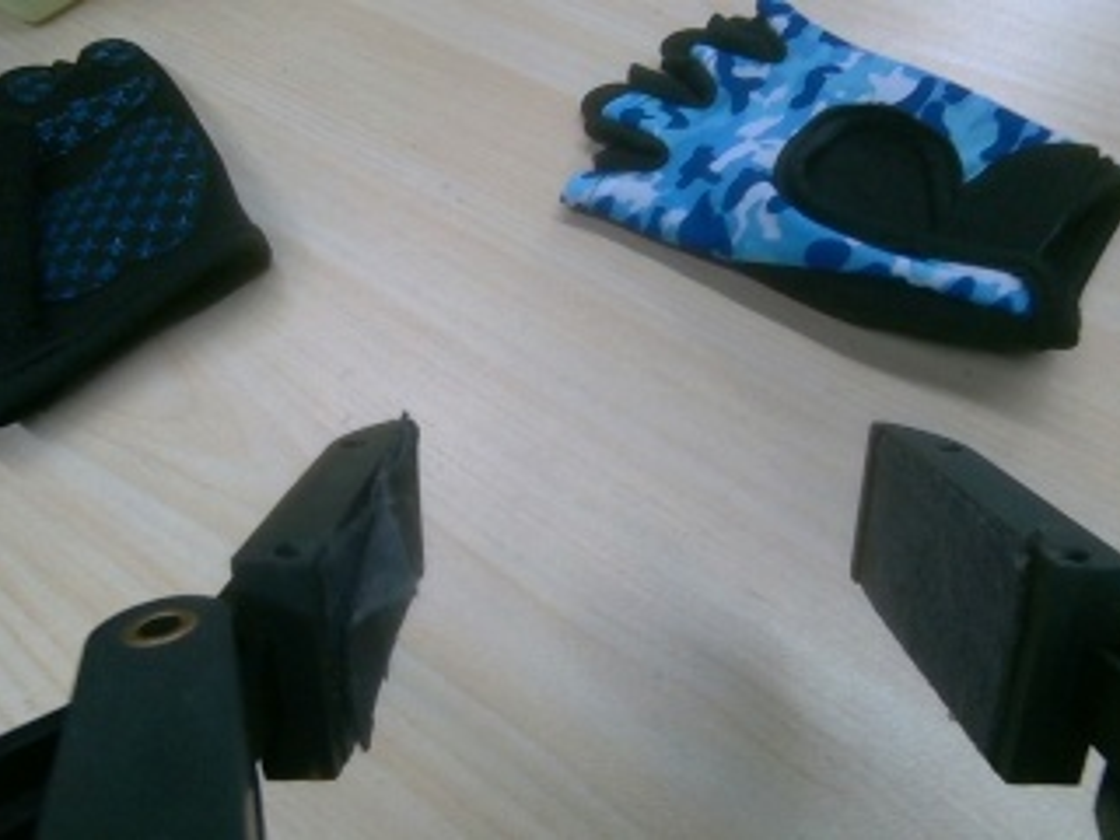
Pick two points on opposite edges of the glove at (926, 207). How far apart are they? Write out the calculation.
Physical span ≈ 11.5 cm
Edges: (628, 84), (1087, 274)
Span in the image = sqrt((1087 - 628)^2 + (274 - 84)^2) = 497 px
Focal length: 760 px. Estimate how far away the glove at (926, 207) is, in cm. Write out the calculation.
Depth = focal length * physical span / span in the image = 760 * 11.5 / 497 = 17.6 cm
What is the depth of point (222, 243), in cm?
16.6
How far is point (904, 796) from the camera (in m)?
0.12
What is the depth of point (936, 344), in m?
0.16
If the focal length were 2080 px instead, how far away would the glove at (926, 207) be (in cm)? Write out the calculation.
Depth = focal length * physical span / span in the image = 2080 * 11.5 / 497 = 48.1 cm
